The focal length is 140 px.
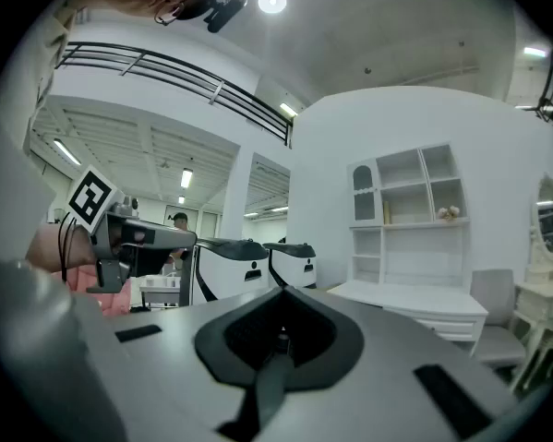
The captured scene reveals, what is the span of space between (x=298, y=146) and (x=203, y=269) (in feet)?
7.90

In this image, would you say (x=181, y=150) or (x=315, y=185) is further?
(x=181, y=150)

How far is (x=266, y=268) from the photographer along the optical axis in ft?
3.44

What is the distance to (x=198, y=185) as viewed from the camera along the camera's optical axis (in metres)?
3.73

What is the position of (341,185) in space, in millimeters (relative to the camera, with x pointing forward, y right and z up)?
(1555, 774, 424)

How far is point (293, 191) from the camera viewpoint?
2.25 metres

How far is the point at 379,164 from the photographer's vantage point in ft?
3.61

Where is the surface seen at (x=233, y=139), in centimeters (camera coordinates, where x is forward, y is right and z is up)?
(174.0, -60.7, 112.4)

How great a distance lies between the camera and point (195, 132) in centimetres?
152.8

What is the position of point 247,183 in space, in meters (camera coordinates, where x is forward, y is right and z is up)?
(1.837, -0.388, 0.512)

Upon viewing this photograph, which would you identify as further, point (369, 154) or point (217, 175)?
point (217, 175)

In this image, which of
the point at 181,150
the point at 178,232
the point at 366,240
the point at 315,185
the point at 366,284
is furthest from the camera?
the point at 181,150

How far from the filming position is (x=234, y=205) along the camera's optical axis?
67.16 inches

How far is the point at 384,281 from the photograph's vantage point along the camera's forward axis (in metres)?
1.02

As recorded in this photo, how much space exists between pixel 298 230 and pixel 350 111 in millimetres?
1913

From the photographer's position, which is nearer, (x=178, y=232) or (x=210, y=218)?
(x=178, y=232)

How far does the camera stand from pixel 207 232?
19.278 ft

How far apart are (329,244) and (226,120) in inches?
85.67

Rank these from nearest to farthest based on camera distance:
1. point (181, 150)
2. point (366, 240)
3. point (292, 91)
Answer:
1. point (366, 240)
2. point (181, 150)
3. point (292, 91)

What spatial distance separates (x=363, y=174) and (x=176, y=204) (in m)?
6.90

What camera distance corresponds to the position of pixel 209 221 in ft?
19.66

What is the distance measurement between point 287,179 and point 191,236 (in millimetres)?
3157

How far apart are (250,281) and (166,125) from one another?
6.910 feet
